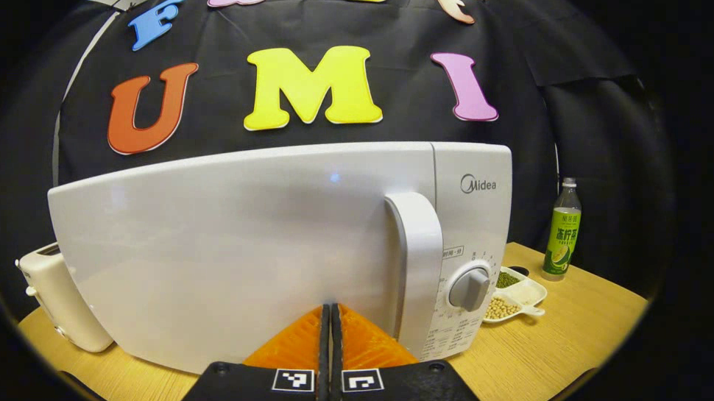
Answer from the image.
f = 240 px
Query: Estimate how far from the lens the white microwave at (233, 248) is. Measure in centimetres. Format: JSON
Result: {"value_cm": 11.7}
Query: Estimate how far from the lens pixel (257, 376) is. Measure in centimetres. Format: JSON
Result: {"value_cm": 5.5}
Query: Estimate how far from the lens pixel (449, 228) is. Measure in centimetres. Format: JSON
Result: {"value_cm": 14.1}
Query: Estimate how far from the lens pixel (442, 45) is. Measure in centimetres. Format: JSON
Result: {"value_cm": 55.1}
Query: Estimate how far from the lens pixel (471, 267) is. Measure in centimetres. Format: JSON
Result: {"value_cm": 14.9}
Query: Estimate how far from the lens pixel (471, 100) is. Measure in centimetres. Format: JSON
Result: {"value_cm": 57.0}
